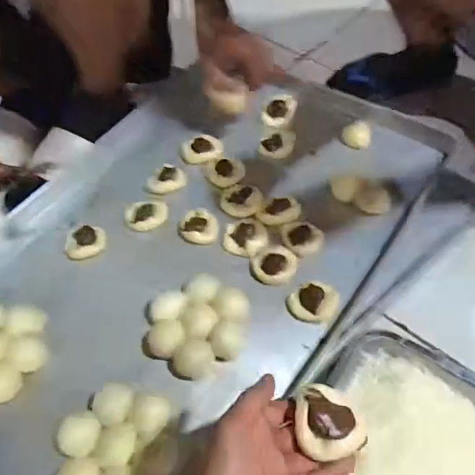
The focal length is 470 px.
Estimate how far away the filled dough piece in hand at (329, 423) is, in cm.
36.2
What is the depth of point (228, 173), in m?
0.68
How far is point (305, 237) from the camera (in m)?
0.60
